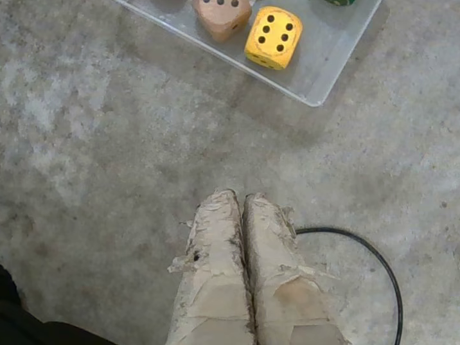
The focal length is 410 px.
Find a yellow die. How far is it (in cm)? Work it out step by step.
Position in the image: (273, 36)
Edges: (251, 29), (297, 46)
Size in the image = sqrt((297 - 251)^2 + (46 - 29)^2) = 49 px
Real size ≈ 5.2 cm
Distance from the camera = focal length * real size / size in the image = 410 * 5.2 / 49 = 43.5 cm
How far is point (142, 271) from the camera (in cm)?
55.3
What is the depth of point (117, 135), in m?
0.516
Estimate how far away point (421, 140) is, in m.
0.493
